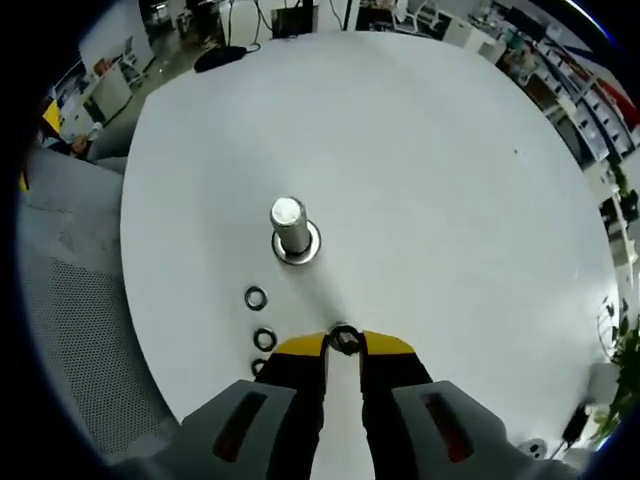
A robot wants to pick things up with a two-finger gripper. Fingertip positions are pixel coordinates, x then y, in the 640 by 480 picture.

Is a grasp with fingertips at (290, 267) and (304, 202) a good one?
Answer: Yes

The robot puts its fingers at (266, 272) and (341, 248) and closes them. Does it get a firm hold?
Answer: No

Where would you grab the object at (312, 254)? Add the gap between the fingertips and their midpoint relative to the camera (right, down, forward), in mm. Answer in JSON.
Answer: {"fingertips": [[261, 240], [324, 223]], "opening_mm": 42, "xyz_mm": [-27, -6, 133]}

